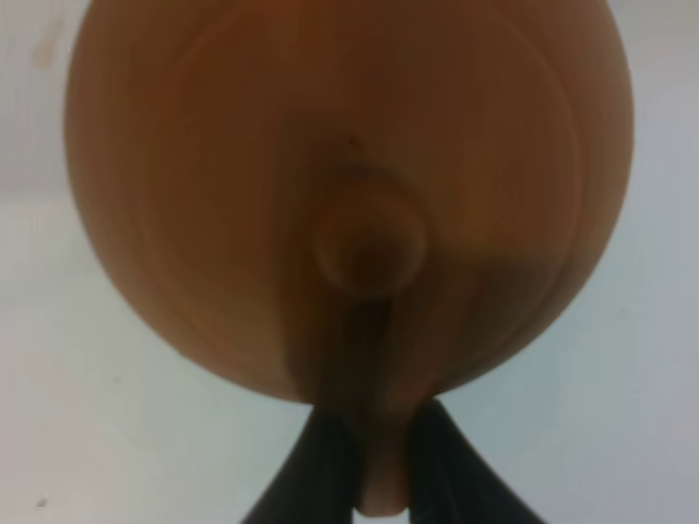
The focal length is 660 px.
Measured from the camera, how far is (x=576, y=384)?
0.24m

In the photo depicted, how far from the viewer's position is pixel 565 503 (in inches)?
10.42

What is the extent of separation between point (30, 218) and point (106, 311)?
2.18 inches

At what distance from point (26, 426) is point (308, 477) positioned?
0.648ft

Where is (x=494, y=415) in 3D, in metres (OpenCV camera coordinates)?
(0.054, 0.055, 0.244)

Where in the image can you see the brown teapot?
[350, 186]

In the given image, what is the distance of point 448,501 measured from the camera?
0.273 feet

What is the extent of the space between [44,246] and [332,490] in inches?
5.56

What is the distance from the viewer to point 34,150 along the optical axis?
0.555 ft

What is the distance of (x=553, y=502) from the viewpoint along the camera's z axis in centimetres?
26.4

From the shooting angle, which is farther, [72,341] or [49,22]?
[72,341]

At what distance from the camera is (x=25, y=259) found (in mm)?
192

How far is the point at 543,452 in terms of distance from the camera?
0.25 metres

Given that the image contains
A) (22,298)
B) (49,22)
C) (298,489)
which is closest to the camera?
(298,489)

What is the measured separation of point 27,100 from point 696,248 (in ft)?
0.67

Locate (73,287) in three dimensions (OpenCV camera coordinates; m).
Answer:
(-0.088, 0.007, 0.213)

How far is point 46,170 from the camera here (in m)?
0.18

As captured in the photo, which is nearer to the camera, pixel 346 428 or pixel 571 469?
pixel 346 428
